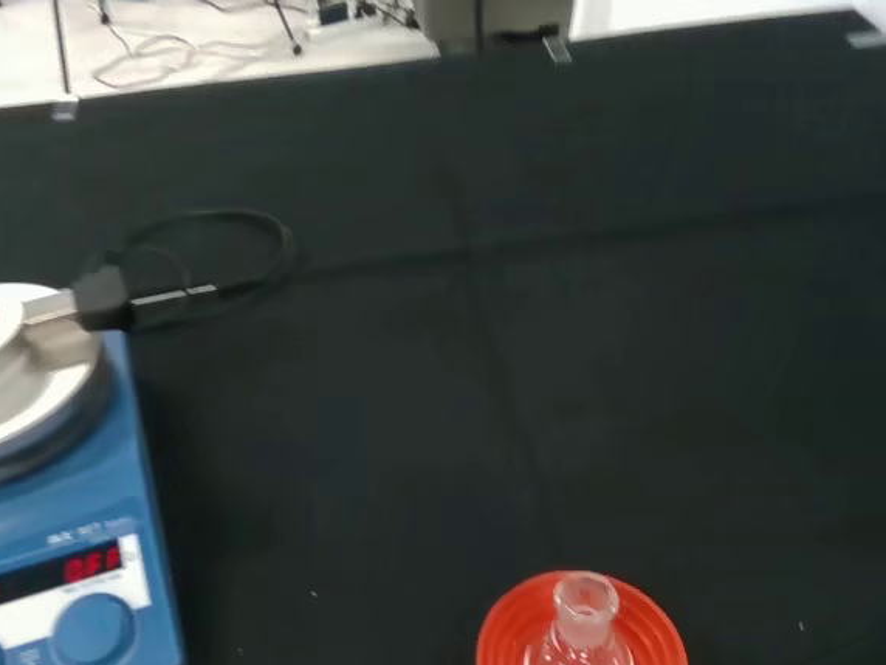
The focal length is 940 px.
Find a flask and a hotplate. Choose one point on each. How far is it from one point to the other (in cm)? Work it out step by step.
Flask: pixel (583, 659), depth ≈ 41.7 cm
Hotplate: pixel (22, 560), depth ≈ 48.9 cm
Difference across the image ≈ 27.7 cm
Depth difference = 48.9 - 41.7 = 7.2 cm
Straight-line distance = sqrt(difference across the image^2 + depth difference^2) = sqrt(27.7^2 + 7.2^2) = 28.6 cm
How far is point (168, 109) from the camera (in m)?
0.926
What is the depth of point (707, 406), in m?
0.610
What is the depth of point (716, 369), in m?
0.634
